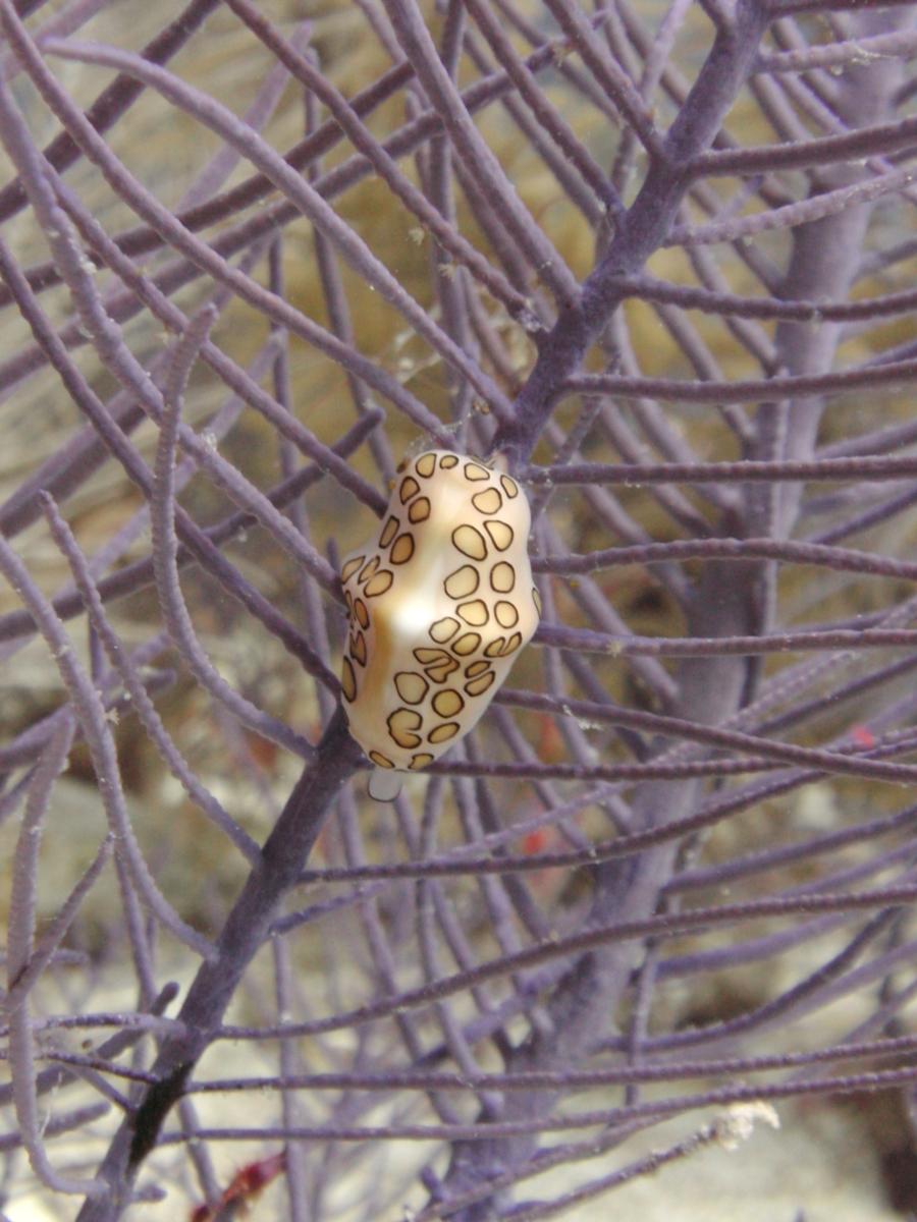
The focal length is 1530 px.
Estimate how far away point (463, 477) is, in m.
0.118
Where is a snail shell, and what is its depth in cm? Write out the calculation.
Pixel: (434, 609)
Opposite edges: (387, 794), (473, 459)
Apparent size = sqrt((473 - 387)^2 + (794 - 459)^2) = 346 px
Real size ≈ 2.7 cm
Distance from the camera = focal length * real size / apparent size = 1530 * 2.7 / 346 = 11.9 cm
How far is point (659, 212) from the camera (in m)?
0.116
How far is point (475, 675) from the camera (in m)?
0.121
